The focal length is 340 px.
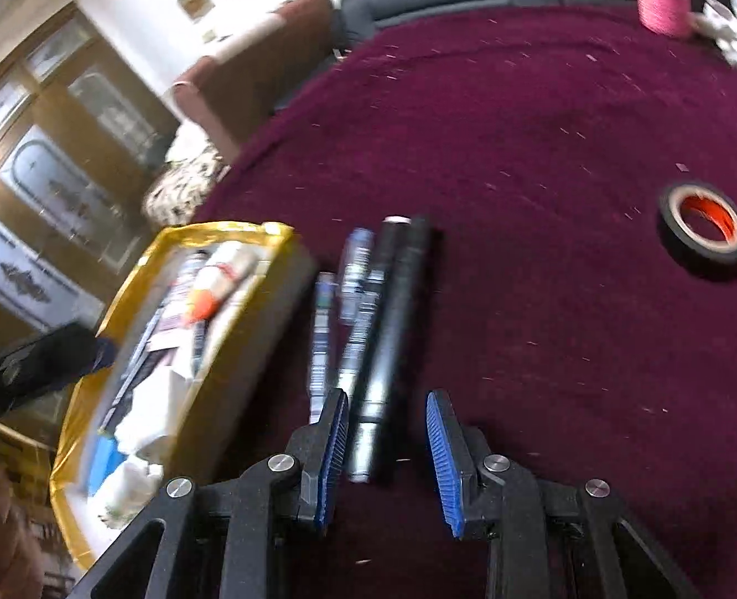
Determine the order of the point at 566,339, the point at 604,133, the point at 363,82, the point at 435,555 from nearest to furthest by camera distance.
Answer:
the point at 435,555
the point at 566,339
the point at 604,133
the point at 363,82

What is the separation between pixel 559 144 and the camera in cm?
18.7

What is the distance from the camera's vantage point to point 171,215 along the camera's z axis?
6.335ft

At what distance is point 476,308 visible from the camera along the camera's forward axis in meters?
0.157

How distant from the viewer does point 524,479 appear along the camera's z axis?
0.215 feet

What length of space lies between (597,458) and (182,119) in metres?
3.488

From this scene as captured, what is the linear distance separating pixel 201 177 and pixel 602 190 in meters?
1.838

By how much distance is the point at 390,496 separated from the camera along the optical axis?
0.417ft

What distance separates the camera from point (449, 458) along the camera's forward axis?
3.14 inches

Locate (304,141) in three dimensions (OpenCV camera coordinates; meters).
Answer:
(-0.073, -0.176, 0.347)

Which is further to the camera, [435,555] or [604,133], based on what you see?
[604,133]

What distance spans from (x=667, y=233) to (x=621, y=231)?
2.7cm

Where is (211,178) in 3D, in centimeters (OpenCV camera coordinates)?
(-78.5, -60.6, 149.9)

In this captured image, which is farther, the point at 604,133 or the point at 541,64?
the point at 541,64

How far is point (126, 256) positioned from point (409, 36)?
9.464 ft

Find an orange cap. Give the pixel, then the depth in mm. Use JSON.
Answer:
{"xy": [203, 305], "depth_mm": 218}

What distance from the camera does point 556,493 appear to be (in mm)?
62

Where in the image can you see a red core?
(705,228)

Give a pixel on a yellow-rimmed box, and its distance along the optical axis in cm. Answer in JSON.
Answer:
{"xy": [223, 228], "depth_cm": 23.5}

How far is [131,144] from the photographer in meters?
2.216
